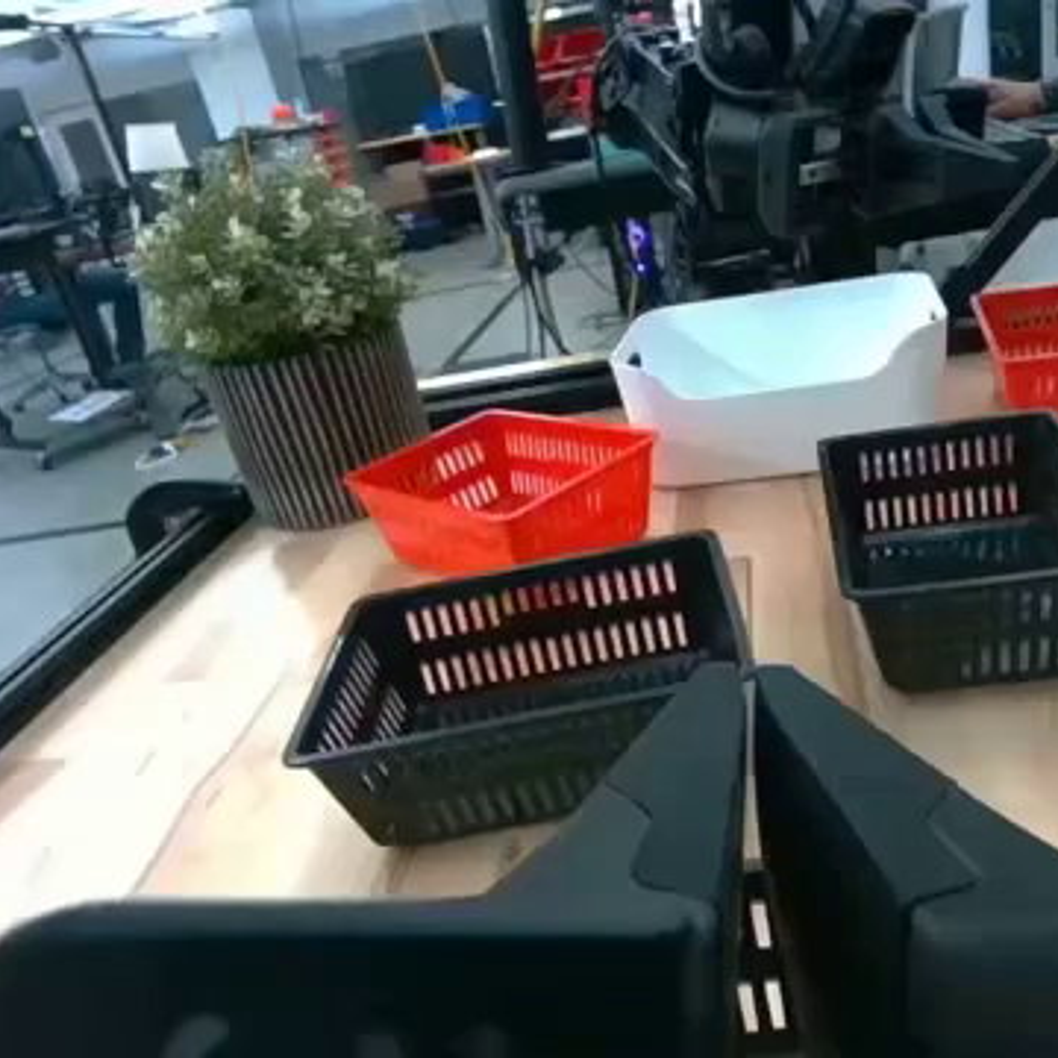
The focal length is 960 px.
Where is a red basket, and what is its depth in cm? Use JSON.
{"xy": [486, 483], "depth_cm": 63.9}
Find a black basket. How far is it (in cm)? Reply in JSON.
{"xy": [1027, 598], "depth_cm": 35.6}
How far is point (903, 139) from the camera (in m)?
0.54
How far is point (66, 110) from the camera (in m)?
3.62
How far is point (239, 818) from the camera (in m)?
0.37
